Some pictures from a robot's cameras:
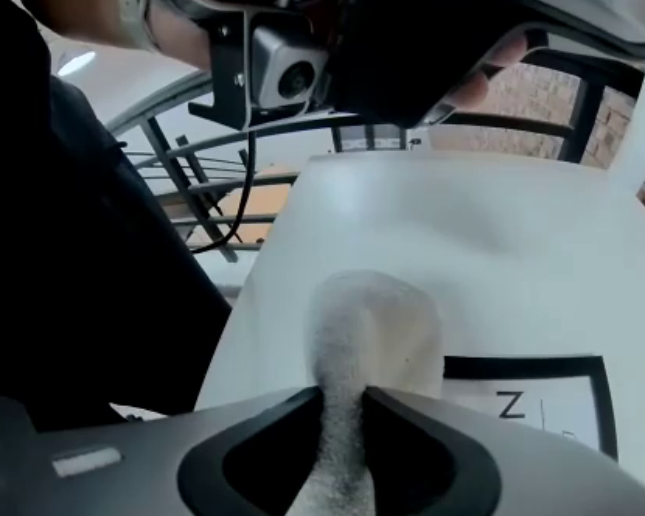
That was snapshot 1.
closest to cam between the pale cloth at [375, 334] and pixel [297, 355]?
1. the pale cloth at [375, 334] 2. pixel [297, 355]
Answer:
1
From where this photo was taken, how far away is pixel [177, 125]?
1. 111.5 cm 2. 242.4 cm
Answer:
2
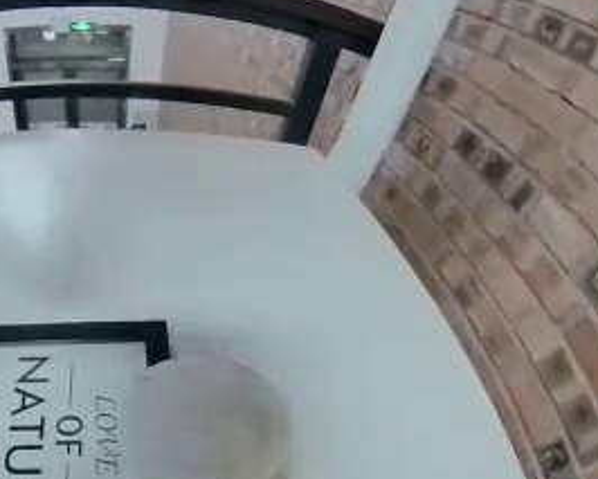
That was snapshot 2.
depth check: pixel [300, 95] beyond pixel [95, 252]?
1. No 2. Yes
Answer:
2
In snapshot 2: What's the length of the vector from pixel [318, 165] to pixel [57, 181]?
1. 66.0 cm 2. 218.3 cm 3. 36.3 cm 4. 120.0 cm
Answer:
3
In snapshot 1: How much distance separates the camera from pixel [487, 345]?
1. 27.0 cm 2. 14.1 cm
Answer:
2
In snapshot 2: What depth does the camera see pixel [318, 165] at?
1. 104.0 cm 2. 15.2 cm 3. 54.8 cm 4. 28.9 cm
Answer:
3
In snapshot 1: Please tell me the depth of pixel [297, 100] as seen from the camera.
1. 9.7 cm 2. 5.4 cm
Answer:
1
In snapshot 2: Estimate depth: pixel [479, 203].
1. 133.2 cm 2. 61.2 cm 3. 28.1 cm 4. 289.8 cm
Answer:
2
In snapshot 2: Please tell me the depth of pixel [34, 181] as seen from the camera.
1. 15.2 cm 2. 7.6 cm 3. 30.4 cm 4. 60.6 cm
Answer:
3
